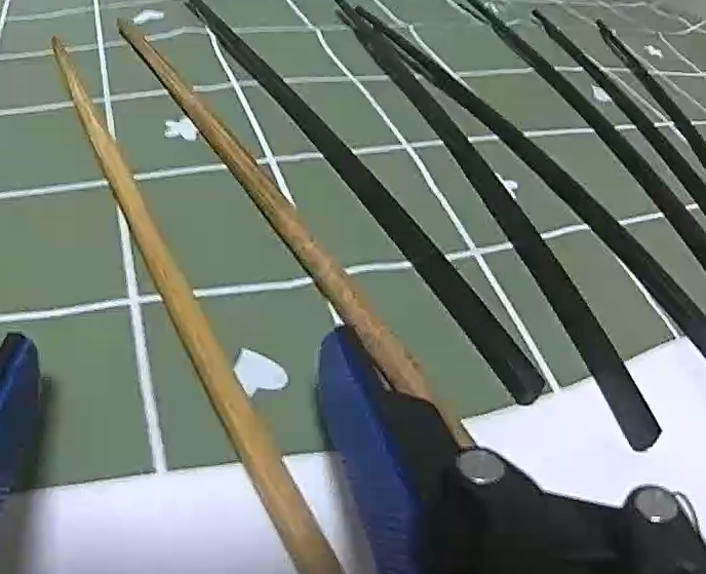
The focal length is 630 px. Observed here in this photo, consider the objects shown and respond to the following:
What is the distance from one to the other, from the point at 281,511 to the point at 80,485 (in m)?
0.039

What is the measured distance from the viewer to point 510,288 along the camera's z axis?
0.578 feet

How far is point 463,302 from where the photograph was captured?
0.168 meters

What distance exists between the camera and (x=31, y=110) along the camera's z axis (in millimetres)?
199

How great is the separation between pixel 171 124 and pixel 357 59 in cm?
9.4

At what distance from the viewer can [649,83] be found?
0.293 meters

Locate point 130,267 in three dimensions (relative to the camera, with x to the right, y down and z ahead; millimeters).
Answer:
(-57, -5, 156)

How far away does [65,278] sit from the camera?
149 millimetres

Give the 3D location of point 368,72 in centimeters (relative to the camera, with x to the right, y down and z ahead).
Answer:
(0.9, -8.7, 25.1)

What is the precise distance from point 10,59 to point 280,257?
160 mm

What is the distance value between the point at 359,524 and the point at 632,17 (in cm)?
39.8

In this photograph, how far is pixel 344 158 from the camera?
202mm

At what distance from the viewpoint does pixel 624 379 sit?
0.158 metres

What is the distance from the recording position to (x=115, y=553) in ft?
0.339

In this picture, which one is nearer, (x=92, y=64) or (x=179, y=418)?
(x=179, y=418)

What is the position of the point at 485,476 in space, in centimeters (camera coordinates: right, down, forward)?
(1.9, 2.6, 8.3)

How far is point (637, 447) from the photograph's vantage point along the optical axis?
0.469 ft

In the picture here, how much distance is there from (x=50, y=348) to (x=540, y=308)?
12.7cm

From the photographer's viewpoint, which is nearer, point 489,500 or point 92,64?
point 489,500

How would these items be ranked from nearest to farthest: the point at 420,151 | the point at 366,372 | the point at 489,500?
the point at 489,500 → the point at 366,372 → the point at 420,151

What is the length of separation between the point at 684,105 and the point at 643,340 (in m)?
0.186

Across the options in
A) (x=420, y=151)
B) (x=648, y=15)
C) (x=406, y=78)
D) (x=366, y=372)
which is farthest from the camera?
(x=648, y=15)
